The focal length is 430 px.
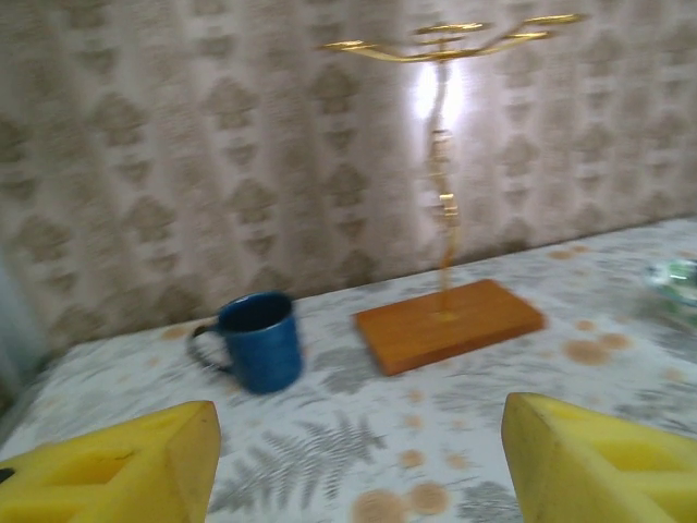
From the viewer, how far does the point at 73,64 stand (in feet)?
1.661

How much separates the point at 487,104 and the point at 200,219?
457 mm

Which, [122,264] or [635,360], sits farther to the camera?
[122,264]

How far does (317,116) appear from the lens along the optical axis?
58.9 centimetres

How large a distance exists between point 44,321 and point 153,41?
1.382 feet

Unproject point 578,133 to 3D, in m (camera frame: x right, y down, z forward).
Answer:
(0.369, -0.210, 0.686)

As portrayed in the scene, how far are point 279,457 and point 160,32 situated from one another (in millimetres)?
505

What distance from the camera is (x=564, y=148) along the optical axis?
2.267 ft

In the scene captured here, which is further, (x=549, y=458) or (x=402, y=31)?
(x=402, y=31)

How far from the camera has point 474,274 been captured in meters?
0.669

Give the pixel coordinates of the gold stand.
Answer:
(440, 163)

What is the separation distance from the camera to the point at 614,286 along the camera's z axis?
0.585 m

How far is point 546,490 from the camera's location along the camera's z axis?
0.074 metres

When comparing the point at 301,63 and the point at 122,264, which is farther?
the point at 122,264

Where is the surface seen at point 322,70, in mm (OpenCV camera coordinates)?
(-40, -258, 569)

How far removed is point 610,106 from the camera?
681mm

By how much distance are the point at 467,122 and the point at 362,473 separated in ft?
1.670

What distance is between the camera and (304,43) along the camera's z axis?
552 mm
